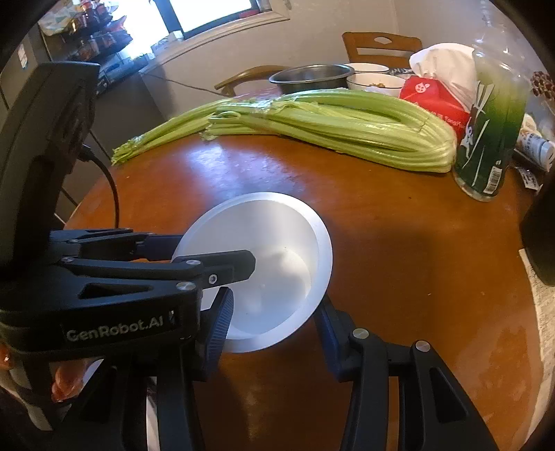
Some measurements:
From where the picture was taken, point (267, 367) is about 5.2 in away.
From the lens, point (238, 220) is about 6.3 in away.
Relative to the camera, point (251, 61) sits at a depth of 34.9 in.
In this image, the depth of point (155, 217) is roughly 10.5 in.
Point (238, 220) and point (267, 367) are 4.4 in apart.
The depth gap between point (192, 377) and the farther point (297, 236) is 3.5 in.
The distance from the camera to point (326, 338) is 3.2 in.
